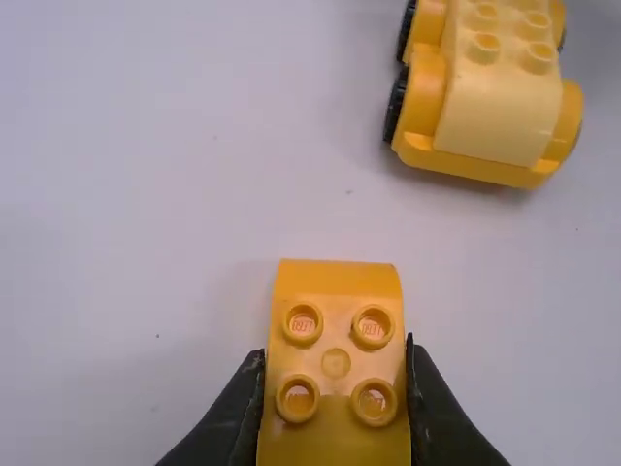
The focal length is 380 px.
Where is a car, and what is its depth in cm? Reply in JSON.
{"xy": [493, 107], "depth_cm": 11.1}
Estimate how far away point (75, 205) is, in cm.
12.6
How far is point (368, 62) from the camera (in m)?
0.168
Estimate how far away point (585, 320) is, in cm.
11.7
